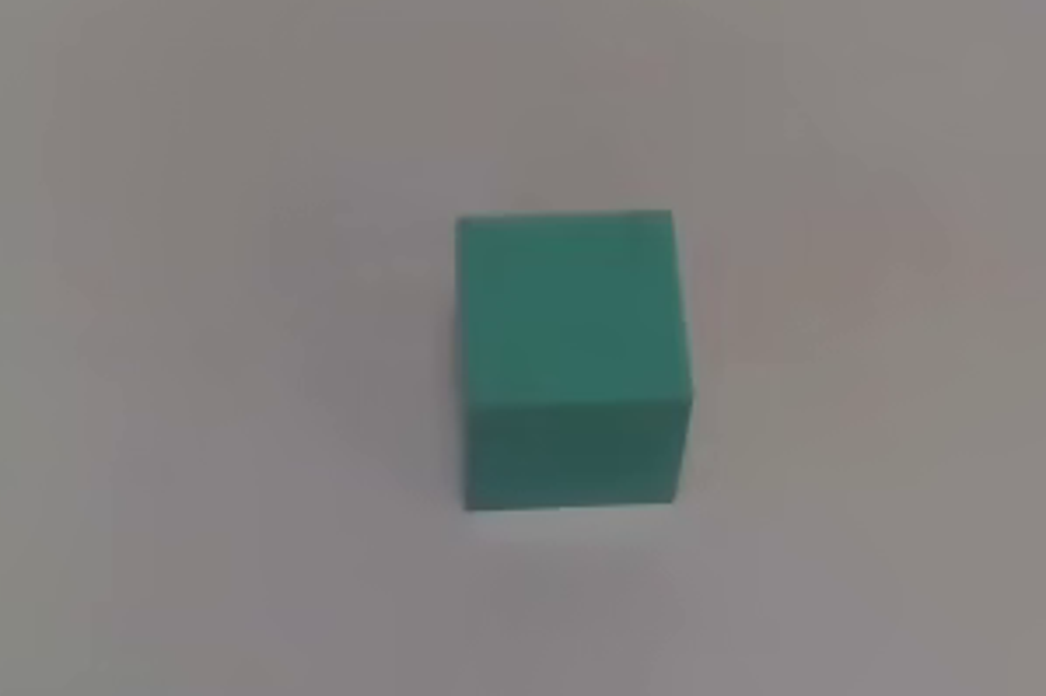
How far is the others at (571,358) from me, looking through this camera (cm)? Digits only.
33.1
Jaw opening for the others at (571,358) (cm)? Digits only.
3.6
